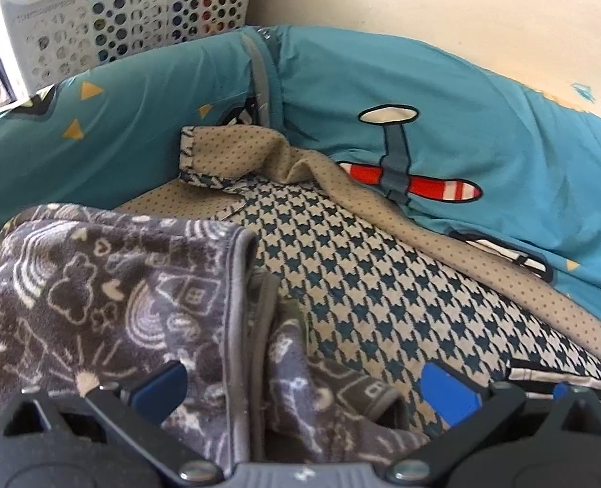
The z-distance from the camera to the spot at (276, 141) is 0.41 m.
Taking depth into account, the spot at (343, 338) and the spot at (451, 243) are 0.15 m apart.
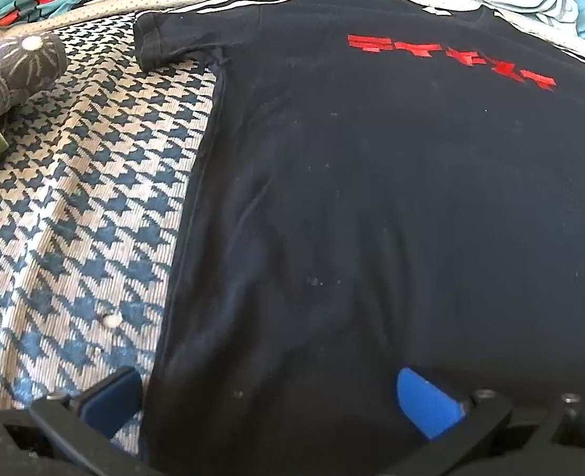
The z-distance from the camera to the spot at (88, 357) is 0.14 m.
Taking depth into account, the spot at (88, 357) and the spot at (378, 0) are 0.43 m apart.
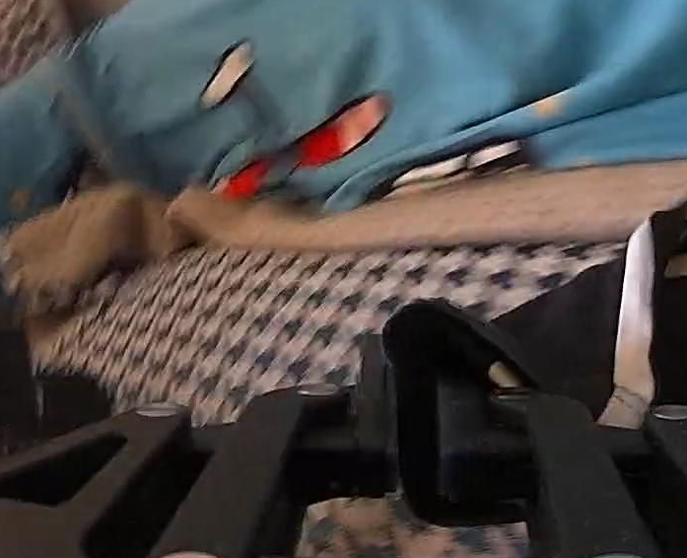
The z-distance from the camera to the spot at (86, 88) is 0.55 m.
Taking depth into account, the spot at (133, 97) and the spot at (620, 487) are 0.52 m apart.
